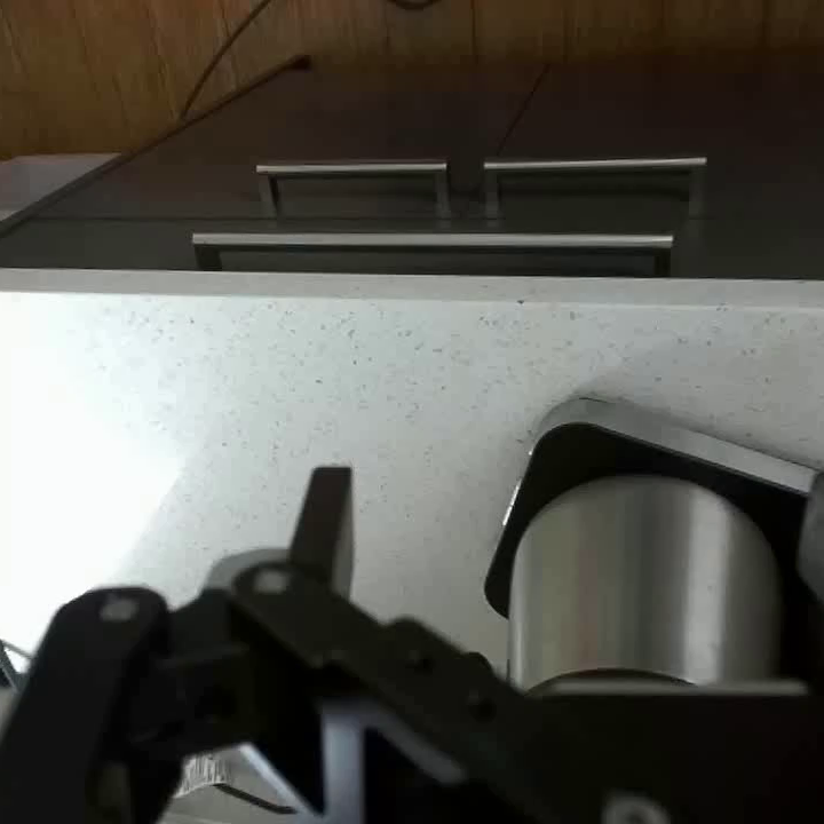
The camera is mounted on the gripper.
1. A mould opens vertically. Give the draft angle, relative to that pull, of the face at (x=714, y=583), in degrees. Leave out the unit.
13
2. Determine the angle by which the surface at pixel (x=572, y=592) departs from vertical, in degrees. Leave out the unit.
16
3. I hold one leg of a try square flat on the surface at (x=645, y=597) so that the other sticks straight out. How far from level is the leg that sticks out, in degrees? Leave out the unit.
13
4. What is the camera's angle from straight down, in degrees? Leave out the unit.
37
